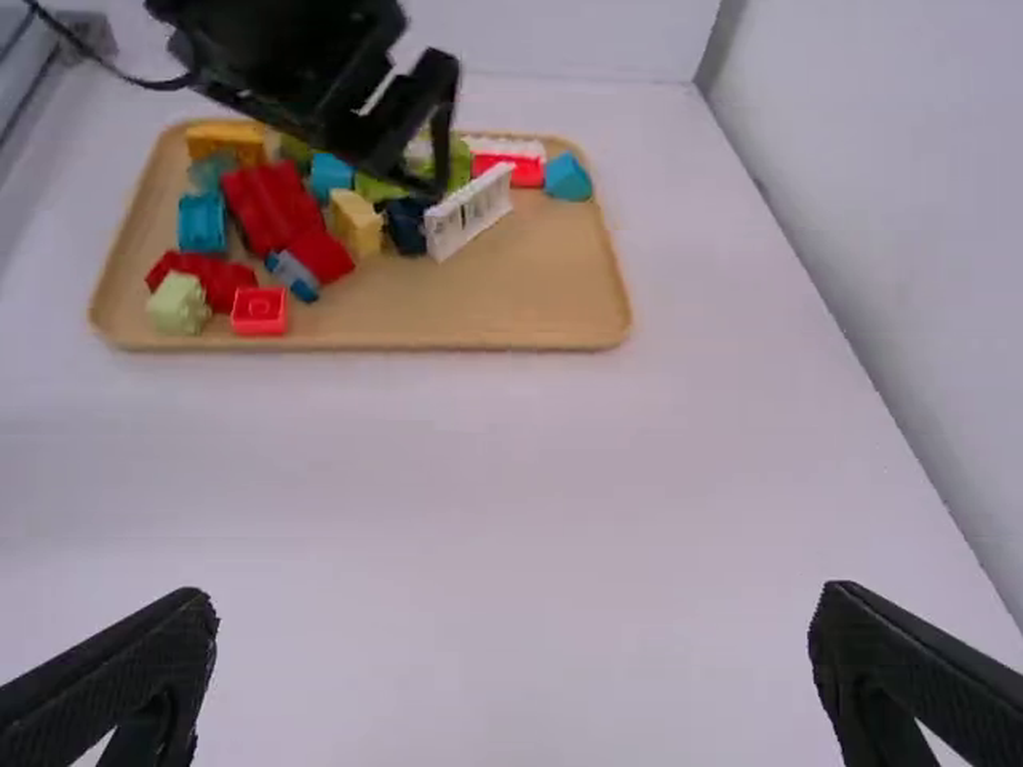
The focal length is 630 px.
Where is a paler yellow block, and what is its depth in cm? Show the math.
Position in the image: (357, 224)
Edges: (329, 194), (379, 249)
Span in pixels = √((379 - 329)² + (249 - 194)²) = 74 px
Actual span ≈ 5.5 cm
Depth = focal length × actual span / span in pixels = 630 × 5.5 / 74 = 46.8 cm
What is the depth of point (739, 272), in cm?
54.2
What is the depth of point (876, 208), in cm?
50.2
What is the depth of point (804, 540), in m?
0.391
